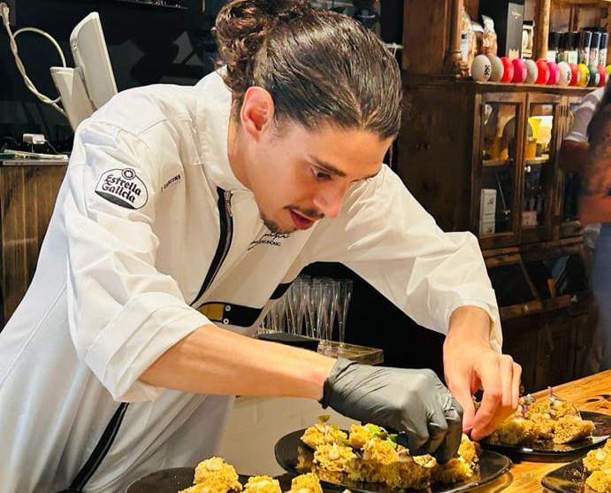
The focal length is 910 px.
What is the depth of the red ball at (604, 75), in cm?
479.7
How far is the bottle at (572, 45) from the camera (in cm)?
475.0
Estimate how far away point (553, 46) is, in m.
4.730
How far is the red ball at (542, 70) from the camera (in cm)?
436.3
